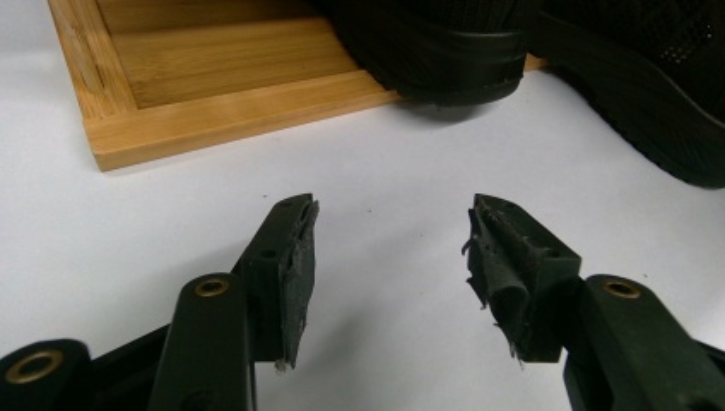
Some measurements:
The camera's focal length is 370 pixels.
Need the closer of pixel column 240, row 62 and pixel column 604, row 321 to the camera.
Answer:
pixel column 604, row 321
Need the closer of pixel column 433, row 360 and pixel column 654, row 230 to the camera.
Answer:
pixel column 433, row 360
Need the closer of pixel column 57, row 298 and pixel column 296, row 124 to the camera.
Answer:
pixel column 57, row 298
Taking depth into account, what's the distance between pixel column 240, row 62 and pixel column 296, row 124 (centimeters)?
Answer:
4.9 cm
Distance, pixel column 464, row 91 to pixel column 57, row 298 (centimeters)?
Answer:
18.5 cm
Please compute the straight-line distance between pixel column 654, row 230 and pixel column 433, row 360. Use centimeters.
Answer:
15.6 cm
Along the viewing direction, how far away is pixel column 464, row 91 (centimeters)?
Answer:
18.6 cm
